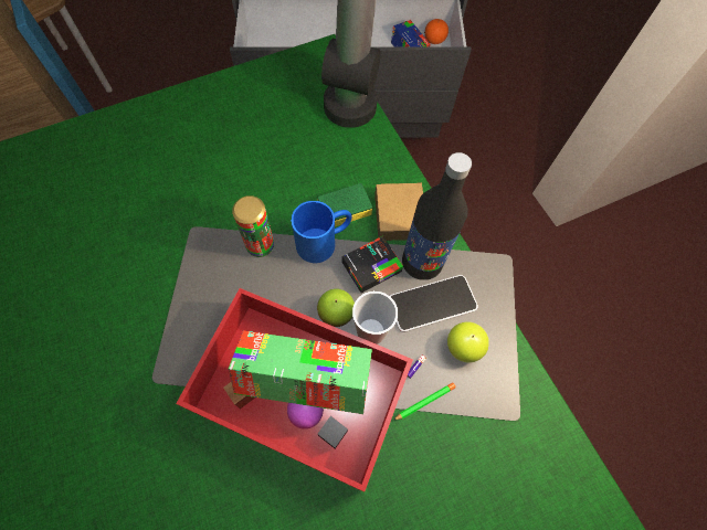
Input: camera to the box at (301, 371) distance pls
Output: 67.8 cm.
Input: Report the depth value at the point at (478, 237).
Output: 193.8 cm.
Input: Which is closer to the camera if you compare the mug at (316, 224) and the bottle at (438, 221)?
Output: The bottle.
